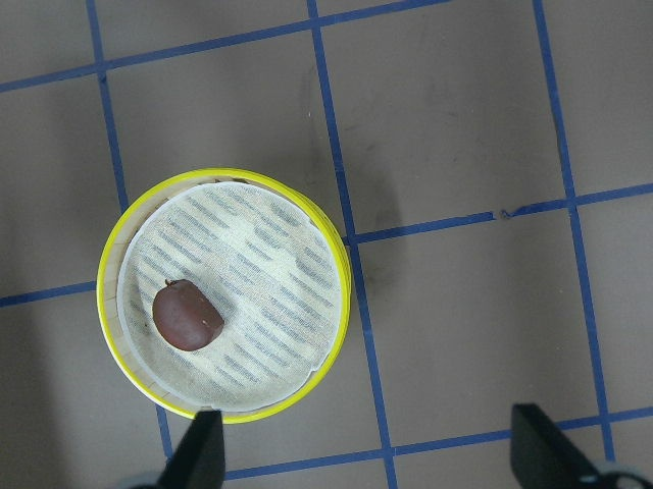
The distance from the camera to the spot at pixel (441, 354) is 51.7 centimetres.
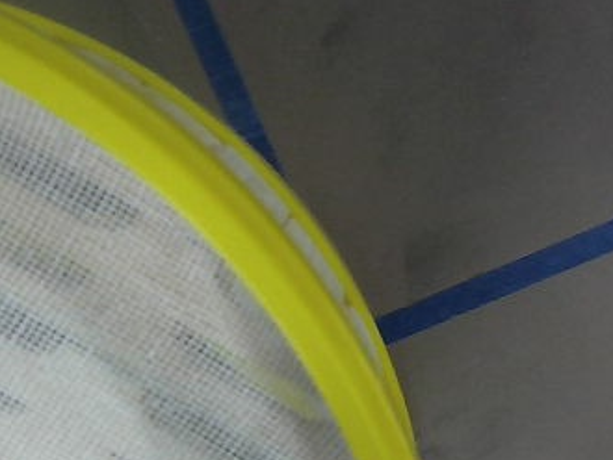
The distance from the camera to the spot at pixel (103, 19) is 28.4 centimetres.
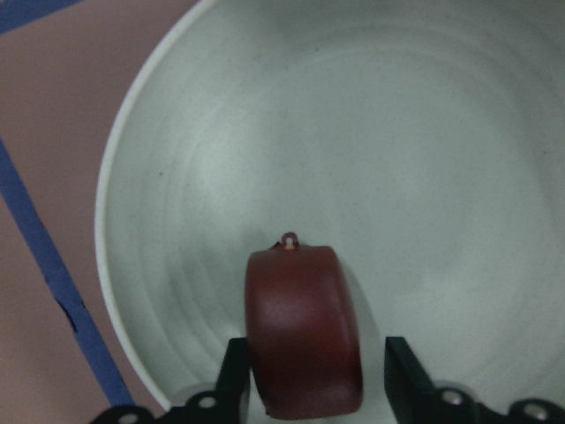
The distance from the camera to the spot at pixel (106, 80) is 15.0 centimetres.
